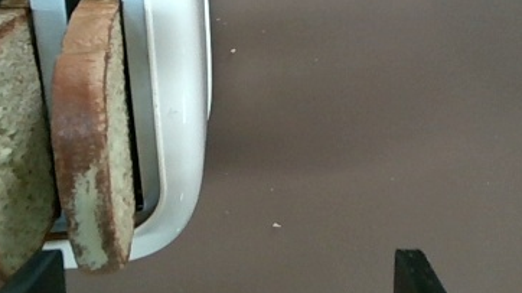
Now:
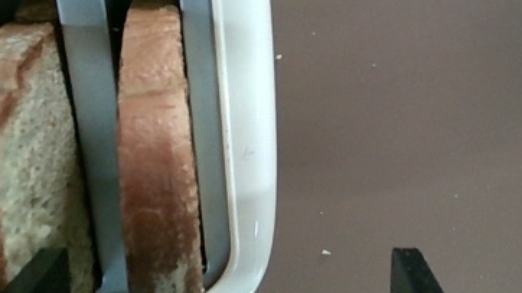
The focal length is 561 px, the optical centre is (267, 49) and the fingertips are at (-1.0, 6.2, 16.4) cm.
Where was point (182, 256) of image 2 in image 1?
[93, 160]
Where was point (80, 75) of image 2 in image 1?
[45, 49]
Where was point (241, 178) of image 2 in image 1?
[168, 133]
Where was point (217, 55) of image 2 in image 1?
[147, 35]
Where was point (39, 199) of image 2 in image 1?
[5, 131]
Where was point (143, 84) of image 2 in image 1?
[77, 47]
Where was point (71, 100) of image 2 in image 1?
[38, 67]
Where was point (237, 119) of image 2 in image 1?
[163, 85]
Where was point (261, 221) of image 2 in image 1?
[186, 170]
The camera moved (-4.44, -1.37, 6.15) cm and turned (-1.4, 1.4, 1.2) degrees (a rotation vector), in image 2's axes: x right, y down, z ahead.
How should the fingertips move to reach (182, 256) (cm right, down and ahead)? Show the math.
Match in image 1: (93, 160)
Lens distortion: small
With the camera's turn undone = (93, 160) rotated by (1.4, -1.4, -1.2) degrees = (81, 150)
Shift in y = 150 - 256 = -106 px
Pixels from centre = 150 - 49 = 101 px
Depth = (focal length × move down - pixels from centre × move ahead) / shift = (561 × (-1.37) - 101 × 6.15) / (-106) = (-768.57 - 621.15) / (-106) = -1389.72 / (-106) = 13.1 cm
Right of the camera = (x - centre x) × depth / focal length = (182 - 267) × 13.1 / 561 = -2.0 cm
Down from the camera = (y - centre y) × depth / focal length = (256 - 49) × 13.1 / 561 = 4.8 cm
From the fingertips = (right, down, depth) - fingertips = (-2.0, 4.8, 13.1) - (-1.0, 6.2, 16.4) = (-1.0, -1.4, -3.3) cm
Would the fingertips close on that exact spot? maybe
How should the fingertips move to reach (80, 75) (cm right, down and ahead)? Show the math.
Match in image 1: (45, 49)
Lens distortion: small
With the camera's turn undone = (45, 49) rotated by (1.4, -1.4, -1.2) degrees = (29, 40)
Shift in x = 29 - 80 = -51 px
Pixels from centre = 29 - 267 = -238 px
Depth = (focal length × move right - pixels from centre × move ahead) / shift = (561 × (-4.44) - (-238) × 6.15) / (-51) = (-2490.84 - (-1463.7)) / (-51) = -1027.14 / (-51) = 20.1 cm
Right of the camera = (x - centre x) × depth / focal length = (80 - 267) × 20.1 / 561 = -6.7 cm
Down from the camera = (y - centre y) × depth / focal length = (75 - 49) × 20.1 / 561 = 0.9 cm
From the fingertips = (right, down, depth) - fingertips = (-6.7, 0.9, 20.1) - (-1.0, 6.2, 16.4) = (-5.7, -5.3, 3.7) cm
Would the fingertips close on that exact spot? no
